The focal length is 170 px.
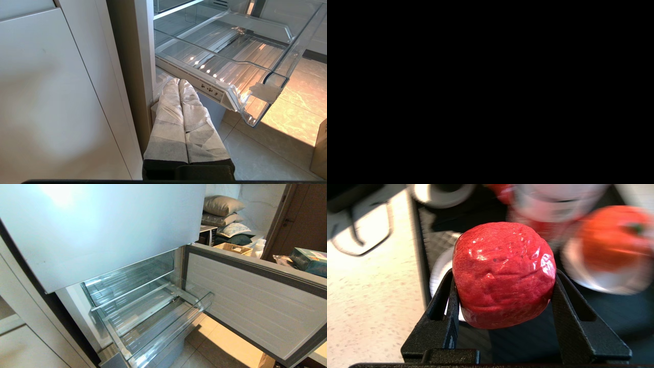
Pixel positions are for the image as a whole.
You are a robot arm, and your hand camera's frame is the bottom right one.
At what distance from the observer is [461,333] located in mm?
215

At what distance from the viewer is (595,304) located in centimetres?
21.2

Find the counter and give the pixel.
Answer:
(365, 291)

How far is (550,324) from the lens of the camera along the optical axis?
213mm
